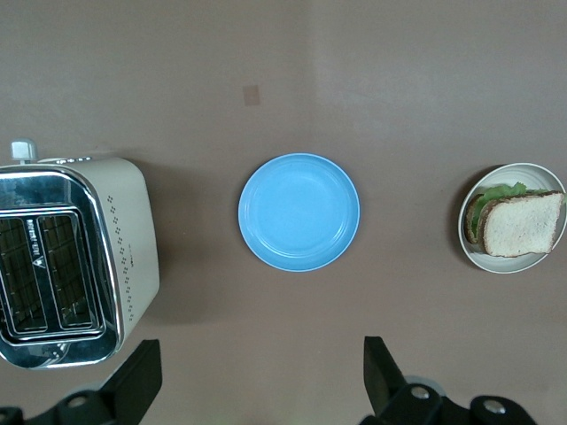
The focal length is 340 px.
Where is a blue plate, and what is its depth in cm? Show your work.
Pixel: (298, 207)
Endpoints: (238, 212), (359, 212)
Apparent size = 359 - 238 = 121 px
Real size ≈ 19.8 cm
Depth = focal length · real size / apparent size = 340 · 19.8 / 121 = 55.6 cm
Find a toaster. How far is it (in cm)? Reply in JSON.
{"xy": [50, 226], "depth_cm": 39.7}
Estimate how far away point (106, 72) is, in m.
0.513
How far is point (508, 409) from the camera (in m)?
0.093
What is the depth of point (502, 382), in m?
0.694
